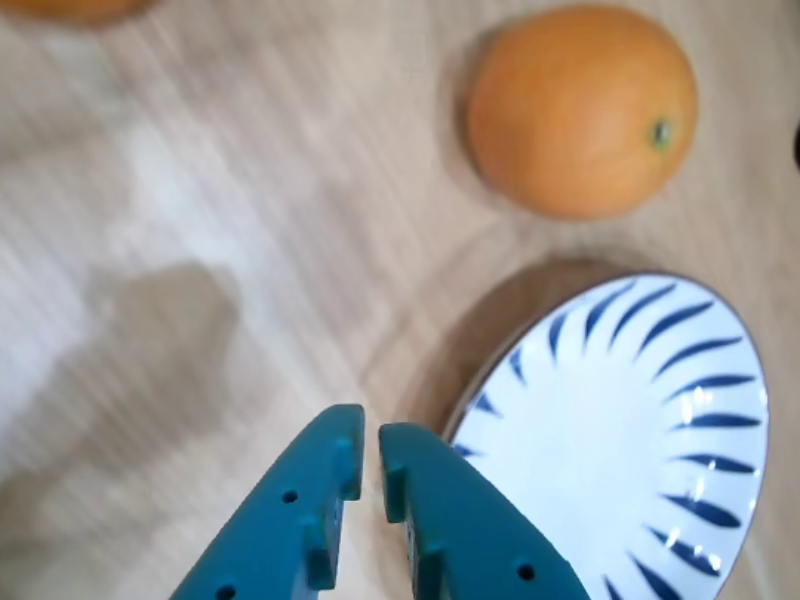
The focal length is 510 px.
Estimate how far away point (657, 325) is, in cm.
26.8
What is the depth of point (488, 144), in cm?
20.3
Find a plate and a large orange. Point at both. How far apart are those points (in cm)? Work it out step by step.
Plate: at (716, 532), depth ≈ 29.3 cm
Large orange: at (580, 111), depth ≈ 17.9 cm
Gap across the image ≈ 23.7 cm
Depth gap = 29.3 − 17.9 = 11.4 cm
Total distance = √(gap across the image² + depth gap²) = √(23.7² + 11.4²) = 26.3 cm
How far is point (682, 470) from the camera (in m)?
0.30
